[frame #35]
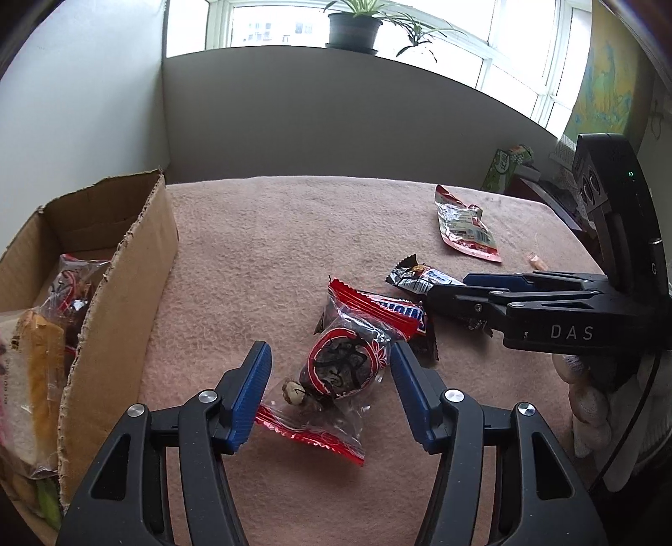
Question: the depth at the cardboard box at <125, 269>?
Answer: 9.5 centimetres

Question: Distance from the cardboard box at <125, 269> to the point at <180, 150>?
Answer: 68.1 centimetres

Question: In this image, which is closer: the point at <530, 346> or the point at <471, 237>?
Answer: The point at <530, 346>

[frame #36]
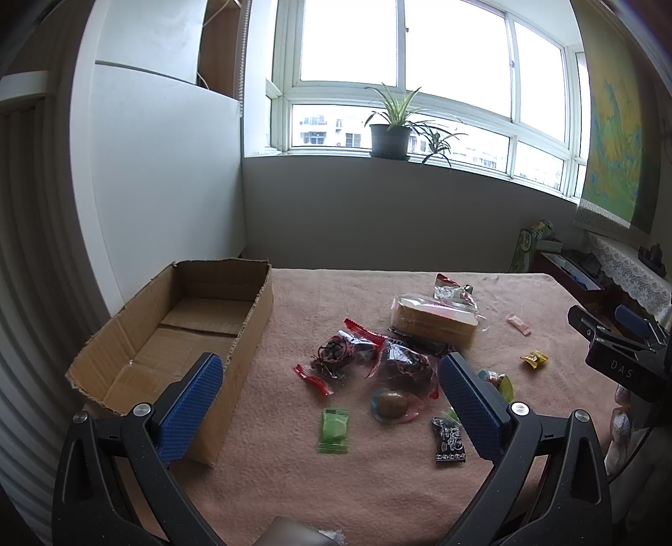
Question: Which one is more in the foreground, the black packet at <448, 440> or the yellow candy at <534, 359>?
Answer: The black packet

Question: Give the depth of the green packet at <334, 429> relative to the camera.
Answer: 19.6 centimetres

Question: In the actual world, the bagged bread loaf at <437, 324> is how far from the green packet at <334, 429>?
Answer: 16.2 centimetres

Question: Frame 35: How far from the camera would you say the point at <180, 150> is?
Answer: 57.3 centimetres

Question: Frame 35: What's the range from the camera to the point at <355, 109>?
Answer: 60.3 centimetres

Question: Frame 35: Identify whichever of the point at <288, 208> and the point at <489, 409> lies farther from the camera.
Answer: The point at <288, 208>

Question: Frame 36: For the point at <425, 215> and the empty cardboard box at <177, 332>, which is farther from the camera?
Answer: The point at <425, 215>

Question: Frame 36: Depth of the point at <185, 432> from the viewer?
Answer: 6.7 centimetres

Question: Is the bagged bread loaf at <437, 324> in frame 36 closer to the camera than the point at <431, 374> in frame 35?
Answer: No

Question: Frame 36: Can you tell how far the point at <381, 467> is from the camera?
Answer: 16.7 centimetres

